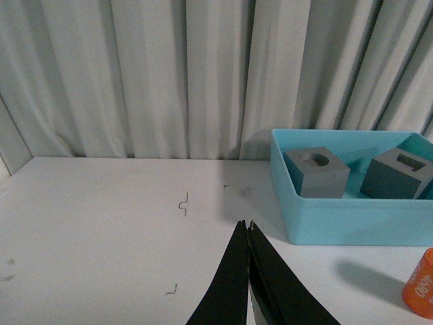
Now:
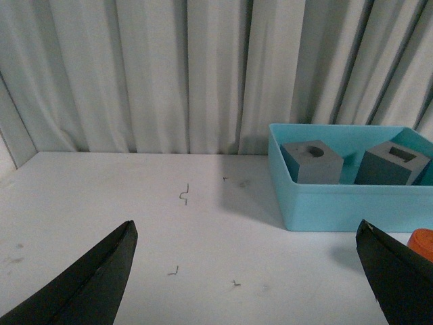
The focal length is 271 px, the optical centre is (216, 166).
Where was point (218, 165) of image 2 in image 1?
[219, 171]
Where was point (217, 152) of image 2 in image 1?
[217, 157]
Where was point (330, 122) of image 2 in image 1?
[335, 126]
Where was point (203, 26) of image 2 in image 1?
[202, 27]
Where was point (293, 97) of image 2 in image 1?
[296, 101]
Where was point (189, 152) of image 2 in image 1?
[188, 157]
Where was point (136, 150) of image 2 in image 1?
[134, 155]
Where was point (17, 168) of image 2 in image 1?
[11, 175]
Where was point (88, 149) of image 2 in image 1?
[84, 154]
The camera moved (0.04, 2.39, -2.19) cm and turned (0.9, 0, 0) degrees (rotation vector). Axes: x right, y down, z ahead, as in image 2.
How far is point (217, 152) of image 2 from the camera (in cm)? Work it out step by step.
Match in image 1: (217, 157)
Lens distortion: small
Without the rotation = (217, 157) rotated by (-0.9, 0, 0) degrees = (217, 161)
Parallax in y = 161 - 152 = 9 px, too small to triangulate
Depth ≈ 68.7 cm
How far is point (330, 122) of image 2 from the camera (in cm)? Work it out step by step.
Match in image 1: (335, 126)
Lens distortion: small
Without the rotation = (335, 126) rotated by (-0.9, 0, 0) degrees = (335, 130)
Parallax in y = 130 - 122 = 8 px, too small to triangulate
Depth ≈ 62.7 cm
